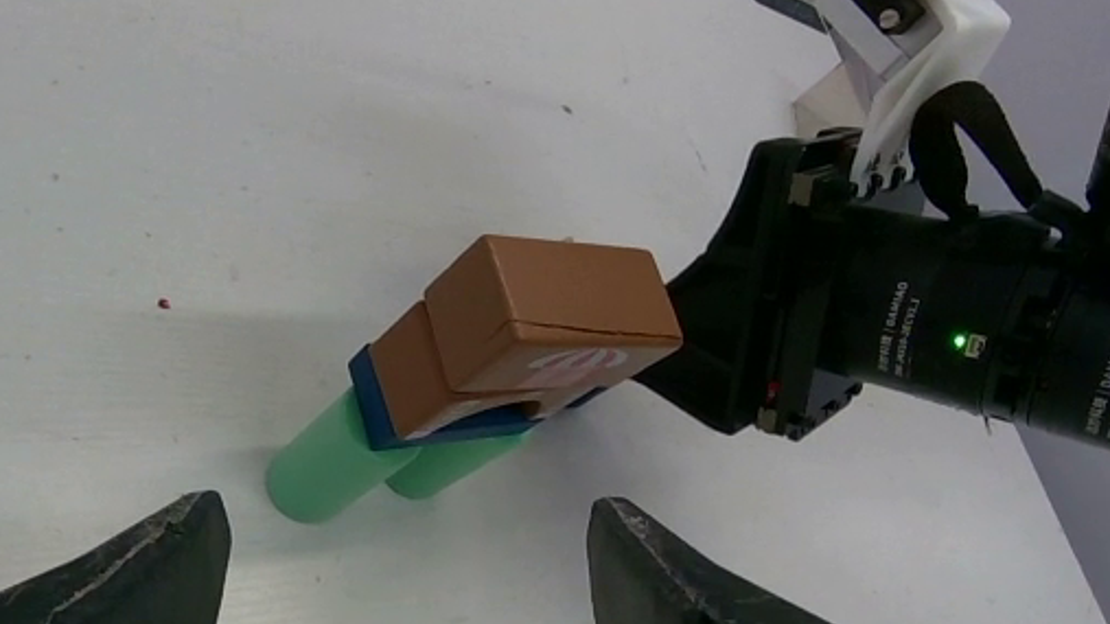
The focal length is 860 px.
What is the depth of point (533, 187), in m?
0.446
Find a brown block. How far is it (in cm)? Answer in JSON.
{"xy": [530, 316], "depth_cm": 20.2}
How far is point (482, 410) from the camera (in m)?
0.260
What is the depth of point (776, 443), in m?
0.473
